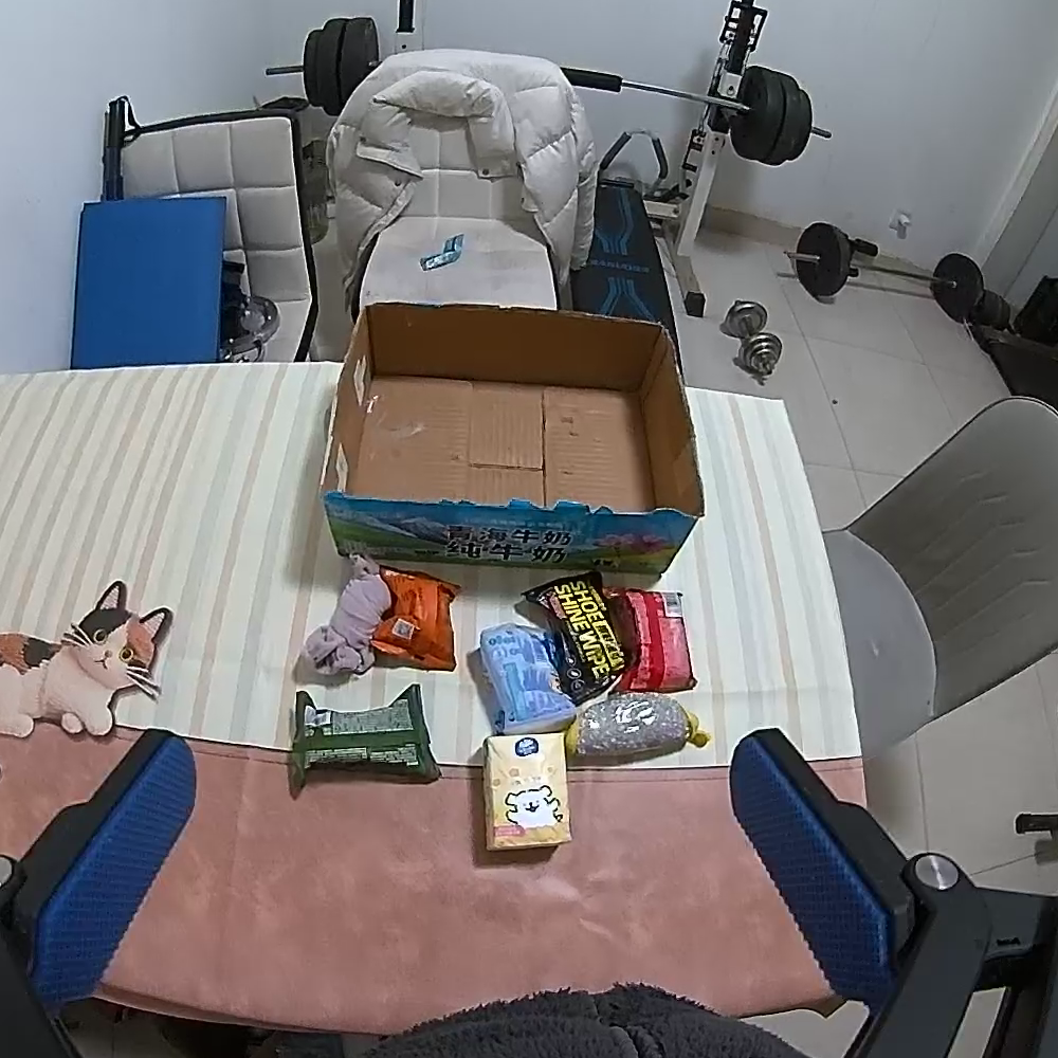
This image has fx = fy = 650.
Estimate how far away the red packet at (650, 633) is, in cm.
51.1
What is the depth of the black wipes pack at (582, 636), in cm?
52.3
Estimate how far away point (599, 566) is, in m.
0.530
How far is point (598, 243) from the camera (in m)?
1.655
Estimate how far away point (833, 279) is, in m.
1.847
